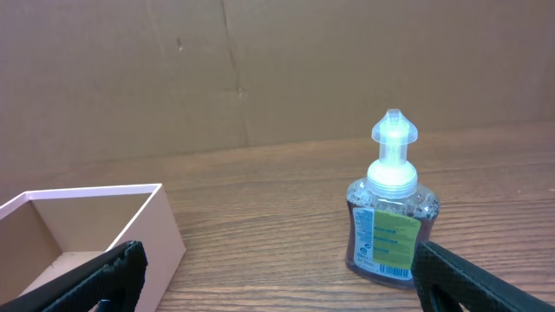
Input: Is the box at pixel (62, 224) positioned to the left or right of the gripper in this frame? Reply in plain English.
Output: Left, judging by the image.
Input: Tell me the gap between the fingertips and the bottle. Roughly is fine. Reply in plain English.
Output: roughly 179 millimeters
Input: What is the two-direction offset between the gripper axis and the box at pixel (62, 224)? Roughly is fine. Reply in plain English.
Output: Go 280 millimeters left and 165 millimeters down.
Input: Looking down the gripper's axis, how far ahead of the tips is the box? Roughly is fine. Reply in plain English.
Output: Around 221 millimeters forward.
